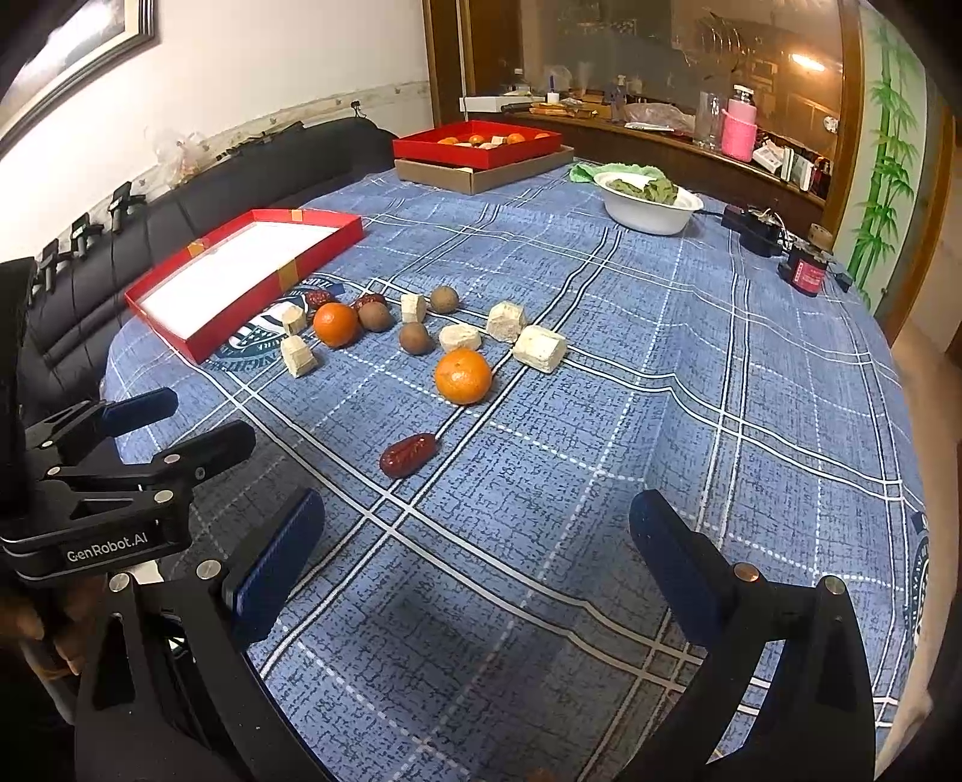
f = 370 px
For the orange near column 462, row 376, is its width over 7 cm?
No.

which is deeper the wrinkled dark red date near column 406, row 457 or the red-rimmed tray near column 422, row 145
The red-rimmed tray.

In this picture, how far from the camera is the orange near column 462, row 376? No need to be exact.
Approx. 21 cm.

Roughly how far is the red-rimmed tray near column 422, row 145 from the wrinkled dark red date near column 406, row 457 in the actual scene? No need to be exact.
Approx. 59 cm.

